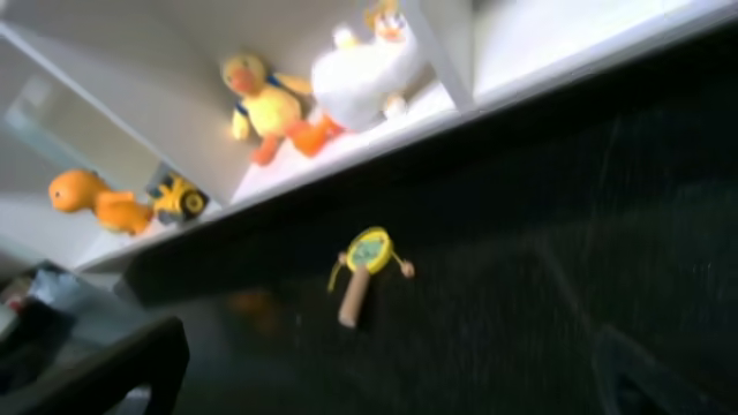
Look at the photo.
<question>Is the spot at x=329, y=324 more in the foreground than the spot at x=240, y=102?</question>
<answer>Yes</answer>
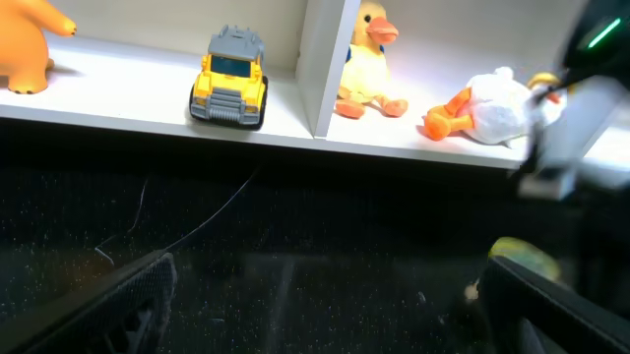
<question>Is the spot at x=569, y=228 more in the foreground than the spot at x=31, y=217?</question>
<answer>No</answer>
